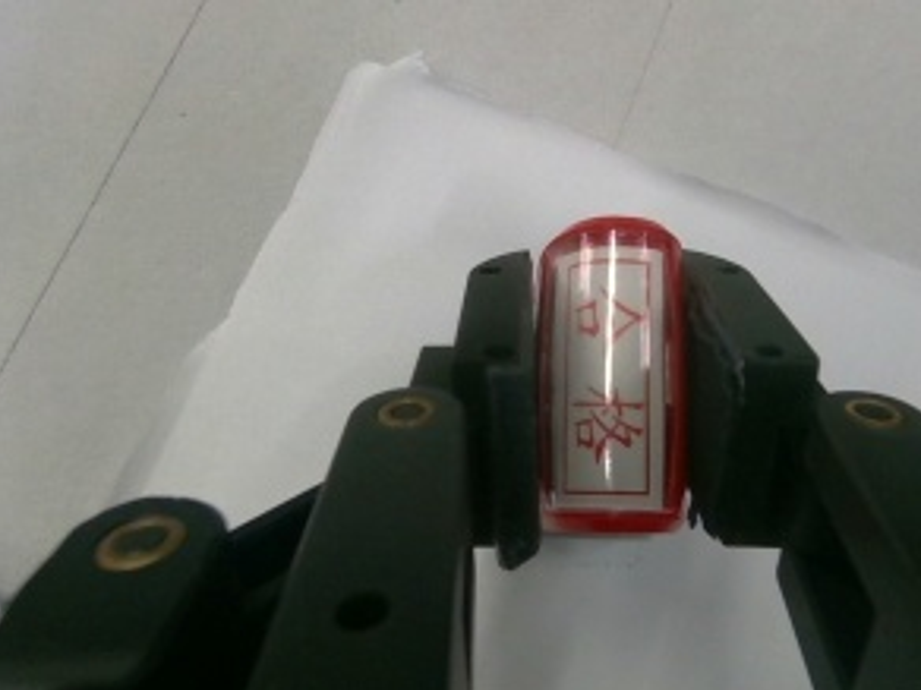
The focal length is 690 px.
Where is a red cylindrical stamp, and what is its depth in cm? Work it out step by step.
Pixel: (613, 297)
Opposite edges: (613, 218), (613, 530)
Size in the image = 530 - 218 = 312 px
Real size ≈ 4.8 cm
Distance = focal length * real size / size in the image = 690 * 4.8 / 312 = 10.6 cm
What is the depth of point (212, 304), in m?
0.130
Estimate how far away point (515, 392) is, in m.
0.084
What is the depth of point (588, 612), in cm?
12.1
